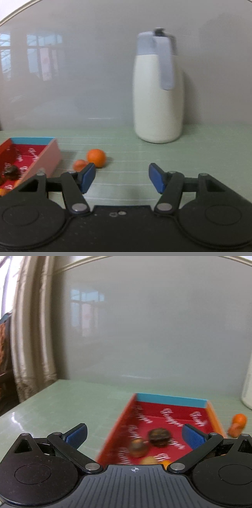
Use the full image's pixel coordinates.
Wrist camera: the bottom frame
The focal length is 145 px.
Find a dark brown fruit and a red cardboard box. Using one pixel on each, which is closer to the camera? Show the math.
Dark brown fruit: pixel (159, 437), depth ~ 23.3 cm
Red cardboard box: pixel (129, 411), depth ~ 27.7 cm
Compare the depths: 23.3 < 27.7
Closer: dark brown fruit
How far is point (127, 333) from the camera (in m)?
0.486
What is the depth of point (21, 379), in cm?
49.1
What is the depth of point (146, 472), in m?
0.057
